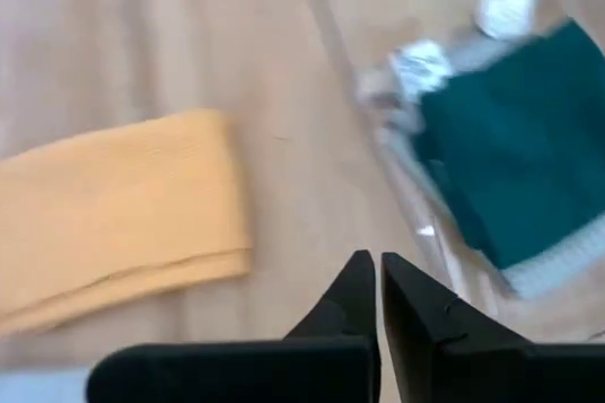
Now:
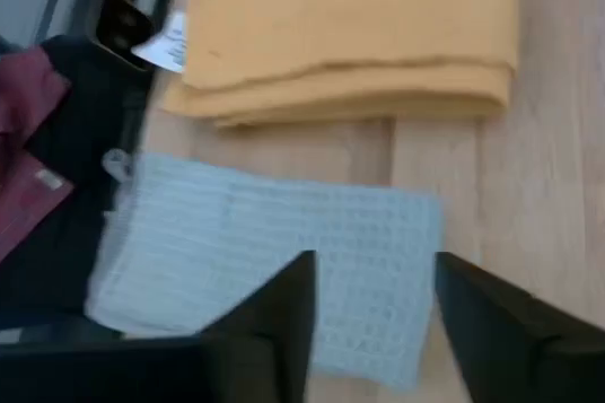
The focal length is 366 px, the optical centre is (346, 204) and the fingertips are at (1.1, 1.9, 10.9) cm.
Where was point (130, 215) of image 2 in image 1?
out of view
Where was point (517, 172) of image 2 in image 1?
[270, 310]
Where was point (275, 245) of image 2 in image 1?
out of view
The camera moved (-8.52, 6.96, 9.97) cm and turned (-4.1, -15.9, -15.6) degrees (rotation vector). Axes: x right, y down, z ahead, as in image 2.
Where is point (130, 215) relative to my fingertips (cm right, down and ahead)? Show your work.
In image 1: out of view, so can't triangulate
Estimated depth ≈ 23.0 cm
Right of the camera = (x - centre x) · depth / focal length = (130 - 346) · 23.0 / 366 = -13.6 cm
Down from the camera = (y - centre y) · depth / focal length = (215 - 204) · 23.0 / 366 = 0.7 cm
From the fingertips = (right, down, depth) - fingertips = (-13.6, 0.7, 23.0) - (1.1, 1.9, 10.9) = (-14.7, -1.2, 12.1) cm
If I closed now, would that point be between the fingertips? no
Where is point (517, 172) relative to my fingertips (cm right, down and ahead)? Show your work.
In image 1: (270, 310)
Lens distortion: small
With the camera's turn undone = (270, 310) rotated by (4.1, 15.9, 15.6) degrees = (351, 270)
Disparity in x = 351 - 517 = -166 px
Pixels from centre = 351 - 346 = 5 px
Depth = (focal length · move right - pixels from centre · move ahead) / disparity = (366 · (-8.52) - 5 · 9.97) / (-166) = (-3118.32 - 49.85) / (-166) = -3168.17 / (-166) = 19.1 cm
Right of the camera = (x - centre x) · depth / focal length = (517 - 346) · 19.1 / 366 = 8.9 cm
Down from the camera = (y - centre y) · depth / focal length = (172 - 204) · 19.1 / 366 = -1.7 cm
From the fingertips = (right, down, depth) - fingertips = (8.9, -1.7, 19.1) - (1.1, 1.9, 10.9) = (7.8, -3.6, 8.2) cm
If I closed now, would that point be between the fingertips? no
